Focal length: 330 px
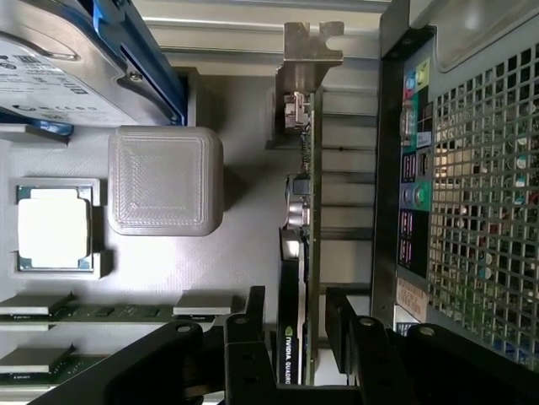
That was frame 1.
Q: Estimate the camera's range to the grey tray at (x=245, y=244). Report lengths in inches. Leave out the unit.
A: 9.0
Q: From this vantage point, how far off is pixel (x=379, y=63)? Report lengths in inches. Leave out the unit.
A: 8.6
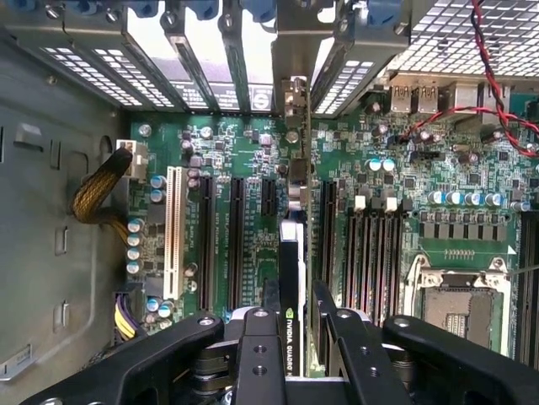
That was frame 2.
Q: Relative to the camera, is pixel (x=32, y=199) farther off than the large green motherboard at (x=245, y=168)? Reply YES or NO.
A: NO
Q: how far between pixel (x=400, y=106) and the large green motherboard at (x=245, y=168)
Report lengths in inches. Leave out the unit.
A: 4.3
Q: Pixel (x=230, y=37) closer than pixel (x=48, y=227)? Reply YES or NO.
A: YES
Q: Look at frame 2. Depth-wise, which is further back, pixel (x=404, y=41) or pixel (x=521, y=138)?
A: pixel (x=521, y=138)
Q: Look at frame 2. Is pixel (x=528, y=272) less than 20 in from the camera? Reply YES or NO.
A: YES
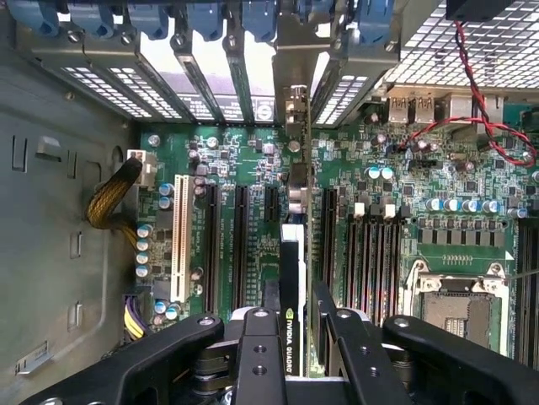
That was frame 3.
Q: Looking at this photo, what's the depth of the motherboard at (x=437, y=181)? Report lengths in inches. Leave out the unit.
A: 9.3
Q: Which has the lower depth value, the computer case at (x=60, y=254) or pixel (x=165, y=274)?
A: computer case at (x=60, y=254)
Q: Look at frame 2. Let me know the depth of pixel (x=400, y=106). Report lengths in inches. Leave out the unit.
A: 8.4
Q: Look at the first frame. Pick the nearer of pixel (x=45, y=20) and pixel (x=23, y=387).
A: pixel (x=45, y=20)
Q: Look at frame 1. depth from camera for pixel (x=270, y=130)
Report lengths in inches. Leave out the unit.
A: 7.5
